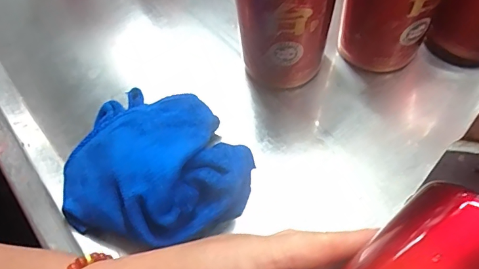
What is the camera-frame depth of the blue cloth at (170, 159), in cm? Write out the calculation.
Opposite edges: (63, 167), (254, 167)
Physical span across the line of sight ~ 14.5 cm
Apparent span = 254 - 63 = 191 px
Focal length ~ 420 px
Depth = focal length * physical span / apparent span = 420 * 14.5 / 191 = 31.9 cm
